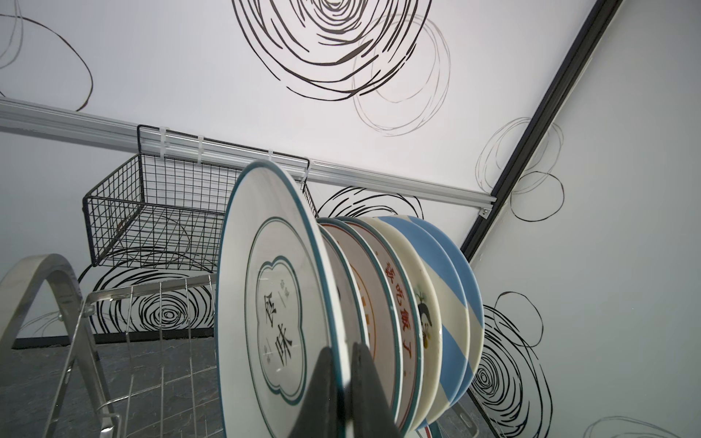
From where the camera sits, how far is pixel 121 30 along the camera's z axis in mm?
335

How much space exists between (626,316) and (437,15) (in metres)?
0.60

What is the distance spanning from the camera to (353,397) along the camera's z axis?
0.227 feet

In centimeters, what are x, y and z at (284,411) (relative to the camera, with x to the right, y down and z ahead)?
(-3.9, 12.3, 16.5)

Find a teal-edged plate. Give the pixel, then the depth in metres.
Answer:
[265,285], 0.178 metres

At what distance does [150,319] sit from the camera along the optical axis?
558mm

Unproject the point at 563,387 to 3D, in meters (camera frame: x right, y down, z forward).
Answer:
(0.457, 0.328, 0.504)

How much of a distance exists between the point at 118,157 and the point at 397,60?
1.610 feet

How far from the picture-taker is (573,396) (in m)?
0.49

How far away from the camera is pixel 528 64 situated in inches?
20.51

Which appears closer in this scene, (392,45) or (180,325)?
(392,45)

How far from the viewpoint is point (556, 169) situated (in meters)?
0.56

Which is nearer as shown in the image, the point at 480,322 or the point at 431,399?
the point at 431,399

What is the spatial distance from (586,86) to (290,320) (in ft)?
2.44

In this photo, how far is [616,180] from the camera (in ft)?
1.53

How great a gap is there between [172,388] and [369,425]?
0.58 meters

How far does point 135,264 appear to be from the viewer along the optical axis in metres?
0.50
